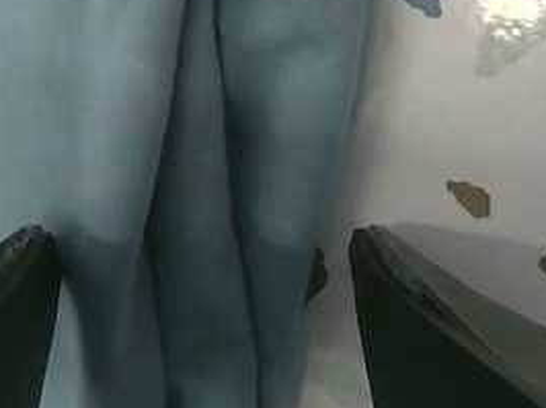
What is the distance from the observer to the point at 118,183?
0.141 metres

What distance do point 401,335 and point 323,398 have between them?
0.054 m

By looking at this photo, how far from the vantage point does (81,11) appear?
142 mm

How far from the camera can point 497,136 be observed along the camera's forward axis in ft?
0.466

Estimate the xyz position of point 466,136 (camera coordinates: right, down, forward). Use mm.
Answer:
(34, -12, 144)

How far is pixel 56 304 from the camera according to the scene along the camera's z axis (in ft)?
0.487

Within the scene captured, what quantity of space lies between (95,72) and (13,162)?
0.099 feet

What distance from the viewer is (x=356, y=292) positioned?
0.488 feet

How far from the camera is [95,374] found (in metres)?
0.153

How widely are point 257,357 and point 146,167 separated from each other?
0.044 m

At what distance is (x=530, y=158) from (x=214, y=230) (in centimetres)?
5.6

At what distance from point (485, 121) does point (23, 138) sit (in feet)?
0.284

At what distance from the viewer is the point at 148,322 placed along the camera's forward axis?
0.497 feet

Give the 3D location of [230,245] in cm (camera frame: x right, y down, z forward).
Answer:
(-0.8, 0.7, 14.8)

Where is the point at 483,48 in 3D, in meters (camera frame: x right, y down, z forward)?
(0.036, -0.027, 0.140)

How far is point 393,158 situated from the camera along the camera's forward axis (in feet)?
0.491

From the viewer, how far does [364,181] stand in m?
0.153

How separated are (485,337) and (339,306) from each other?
6.6 cm
